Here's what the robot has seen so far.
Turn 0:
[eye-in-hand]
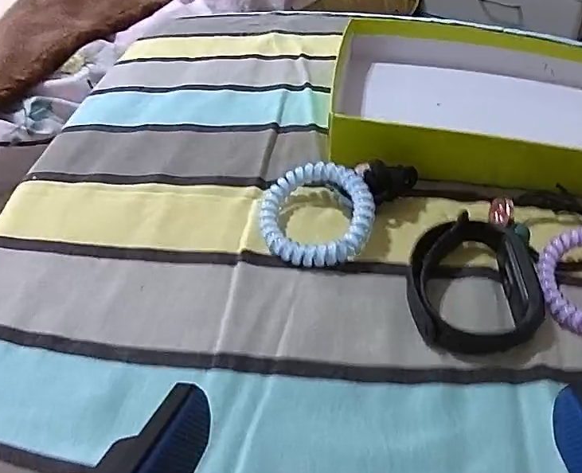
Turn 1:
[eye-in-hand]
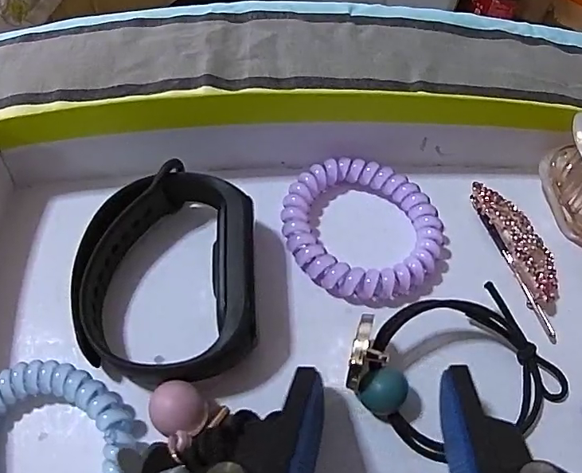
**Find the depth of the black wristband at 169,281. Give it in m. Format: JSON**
{"result_m": 0.146}

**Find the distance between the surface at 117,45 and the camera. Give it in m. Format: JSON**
{"result_m": 0.212}

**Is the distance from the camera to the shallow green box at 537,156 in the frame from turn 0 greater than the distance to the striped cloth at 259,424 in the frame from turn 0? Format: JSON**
{"result": true}

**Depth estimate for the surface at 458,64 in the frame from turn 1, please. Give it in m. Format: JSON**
{"result_m": 0.221}

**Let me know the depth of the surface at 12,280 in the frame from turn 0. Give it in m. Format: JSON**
{"result_m": 0.213}

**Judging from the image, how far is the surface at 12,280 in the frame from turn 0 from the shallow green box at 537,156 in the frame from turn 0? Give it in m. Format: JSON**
{"result_m": 0.270}

